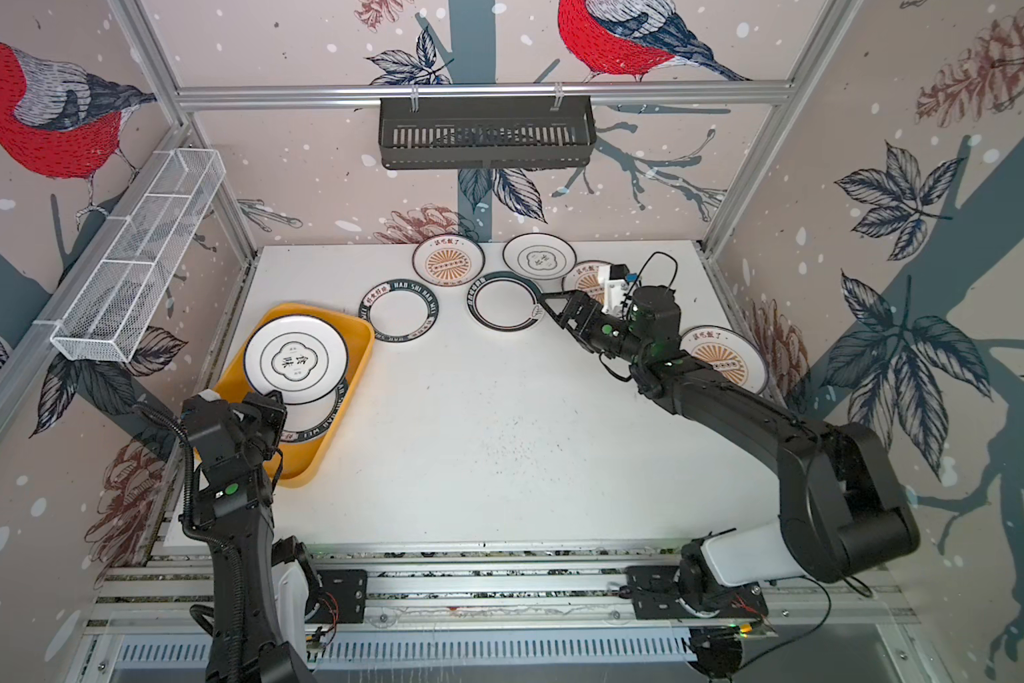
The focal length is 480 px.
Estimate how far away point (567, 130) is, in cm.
95.5
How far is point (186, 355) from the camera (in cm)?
100.8
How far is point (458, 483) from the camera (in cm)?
86.4
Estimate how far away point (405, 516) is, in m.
0.834
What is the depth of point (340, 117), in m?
1.008
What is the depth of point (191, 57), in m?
0.906
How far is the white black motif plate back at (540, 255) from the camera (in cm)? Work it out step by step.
Opposite edges: (500, 255), (579, 255)
True size: about 19.4 cm
Size in the image = 579 - 500 = 79 px
Depth = focal length * true size / size in the image = 480 * 19.4 / 79 = 117.9 cm
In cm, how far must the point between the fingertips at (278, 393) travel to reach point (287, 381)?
2.9
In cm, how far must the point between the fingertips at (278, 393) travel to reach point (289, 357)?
7.1
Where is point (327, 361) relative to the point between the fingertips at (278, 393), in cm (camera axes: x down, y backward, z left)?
-4.6, -5.8, -7.0
